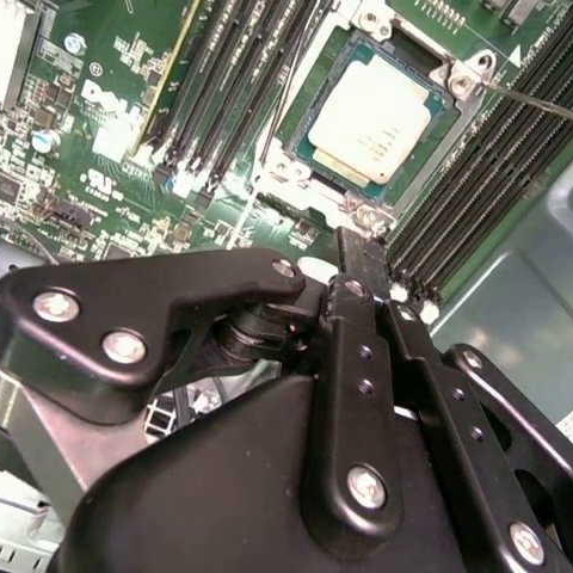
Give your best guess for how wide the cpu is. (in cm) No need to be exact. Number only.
4
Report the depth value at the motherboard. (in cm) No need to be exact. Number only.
21
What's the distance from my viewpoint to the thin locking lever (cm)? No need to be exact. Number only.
16
